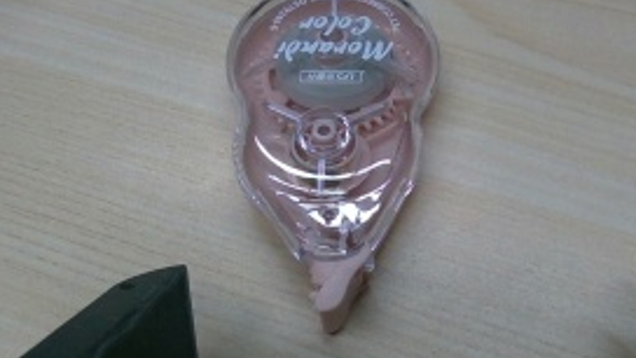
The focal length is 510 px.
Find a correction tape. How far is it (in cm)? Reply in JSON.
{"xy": [333, 57], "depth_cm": 11.9}
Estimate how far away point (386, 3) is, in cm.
12.7
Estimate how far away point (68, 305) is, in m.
0.109
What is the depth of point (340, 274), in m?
0.102
